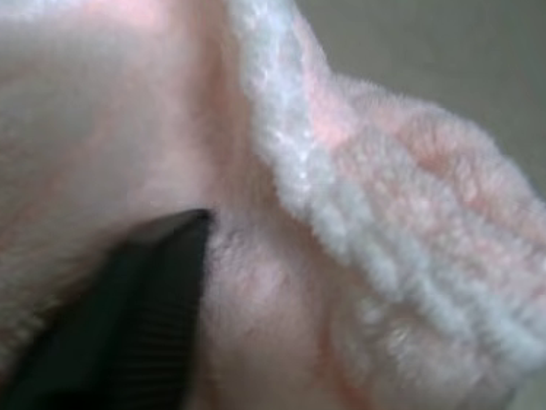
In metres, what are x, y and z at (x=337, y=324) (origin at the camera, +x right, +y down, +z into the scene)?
(0.009, 0.016, 0.076)

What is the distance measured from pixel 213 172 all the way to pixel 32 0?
39 millimetres

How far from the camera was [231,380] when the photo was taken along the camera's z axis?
0.301 ft

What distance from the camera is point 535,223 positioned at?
0.07m

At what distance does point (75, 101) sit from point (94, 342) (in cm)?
4.3

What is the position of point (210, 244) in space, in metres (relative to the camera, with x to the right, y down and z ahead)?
(-0.010, 0.006, 0.096)

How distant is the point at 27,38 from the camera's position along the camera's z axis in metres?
0.09

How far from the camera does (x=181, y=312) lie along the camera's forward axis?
8.7 centimetres

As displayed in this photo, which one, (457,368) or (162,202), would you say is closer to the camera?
(457,368)

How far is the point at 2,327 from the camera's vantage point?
0.07 m

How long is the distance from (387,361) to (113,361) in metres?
0.03

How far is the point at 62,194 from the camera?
88 mm

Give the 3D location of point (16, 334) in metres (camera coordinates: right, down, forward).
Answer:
(-0.032, 0.016, 0.075)

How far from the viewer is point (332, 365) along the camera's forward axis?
79 millimetres

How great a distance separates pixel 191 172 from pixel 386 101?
33 mm

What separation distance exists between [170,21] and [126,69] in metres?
0.01

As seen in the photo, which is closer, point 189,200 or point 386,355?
point 386,355

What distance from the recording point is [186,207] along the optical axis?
96 mm

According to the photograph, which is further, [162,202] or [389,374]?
[162,202]

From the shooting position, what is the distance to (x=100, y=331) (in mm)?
65
